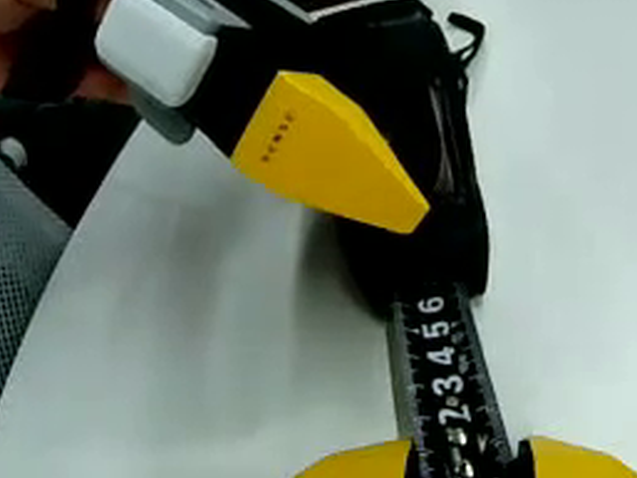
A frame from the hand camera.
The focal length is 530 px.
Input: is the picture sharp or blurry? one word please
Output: blurry
Input: I want to know how far the point at (531, 154) is from the camera.
Output: 21.0 cm
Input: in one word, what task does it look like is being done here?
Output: measuring
Input: Tell me the distance between the camera and the point at (358, 427).
Output: 15.4 cm
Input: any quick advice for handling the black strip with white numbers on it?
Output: grip it gently, don't bend it
